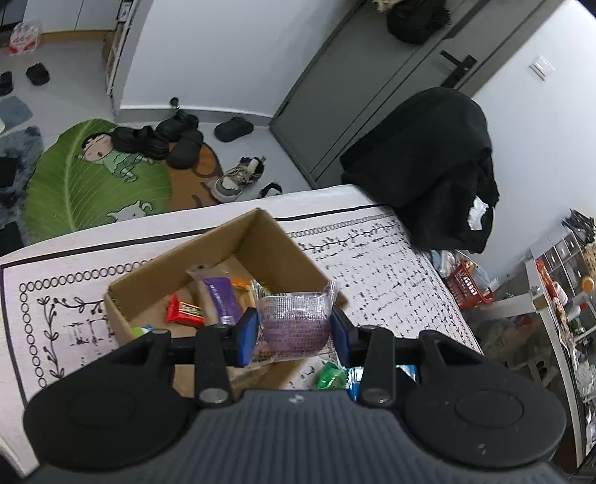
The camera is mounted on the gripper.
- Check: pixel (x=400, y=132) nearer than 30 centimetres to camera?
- no
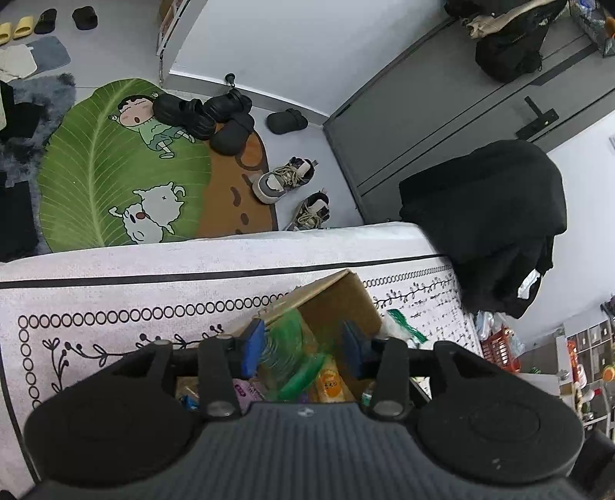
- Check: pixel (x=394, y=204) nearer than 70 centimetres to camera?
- no
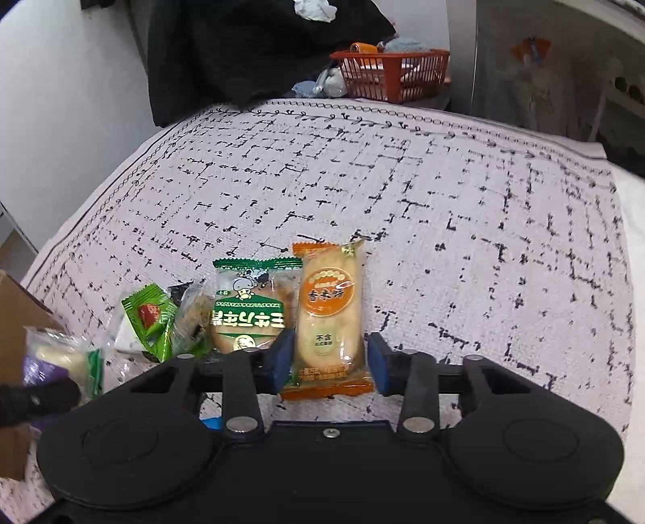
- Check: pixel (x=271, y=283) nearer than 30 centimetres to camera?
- yes
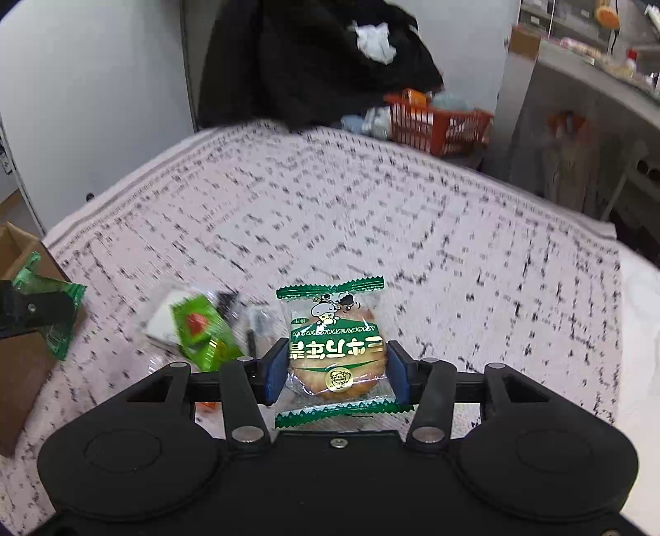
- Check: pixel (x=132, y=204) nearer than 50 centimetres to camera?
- yes
